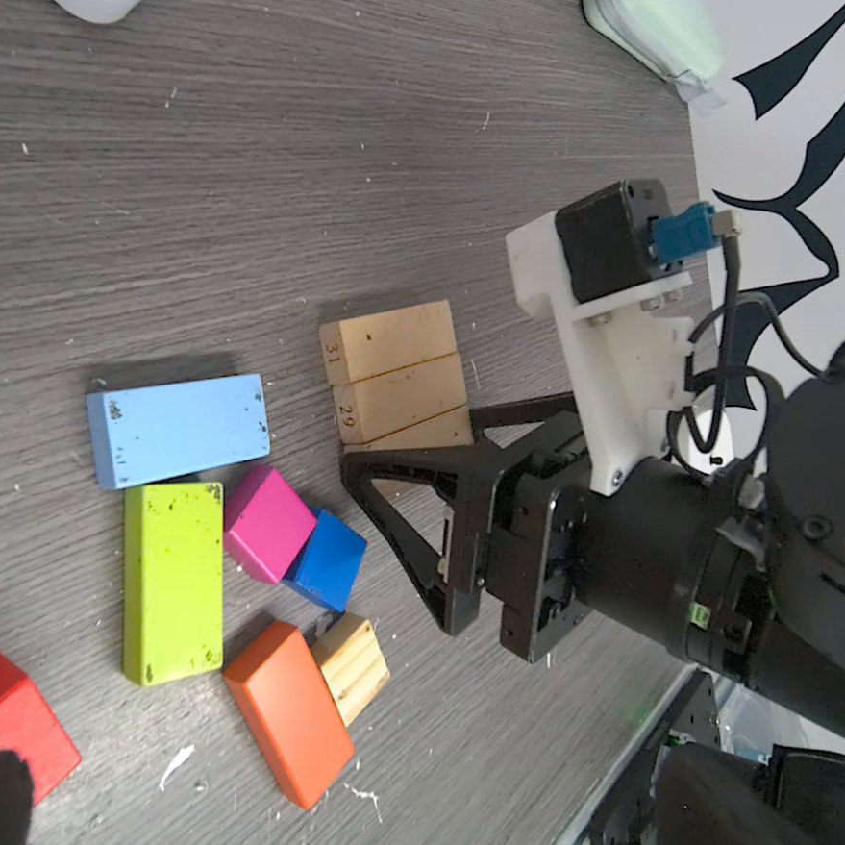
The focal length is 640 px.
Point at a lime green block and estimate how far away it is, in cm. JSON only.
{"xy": [173, 512], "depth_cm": 21.2}
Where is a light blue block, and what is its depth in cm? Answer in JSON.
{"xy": [180, 429], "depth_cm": 21.4}
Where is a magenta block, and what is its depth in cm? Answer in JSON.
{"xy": [269, 521], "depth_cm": 23.7}
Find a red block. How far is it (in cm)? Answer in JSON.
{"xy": [0, 717], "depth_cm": 16.1}
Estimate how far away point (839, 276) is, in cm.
58.0
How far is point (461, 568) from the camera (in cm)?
22.0
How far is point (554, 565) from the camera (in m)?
0.209
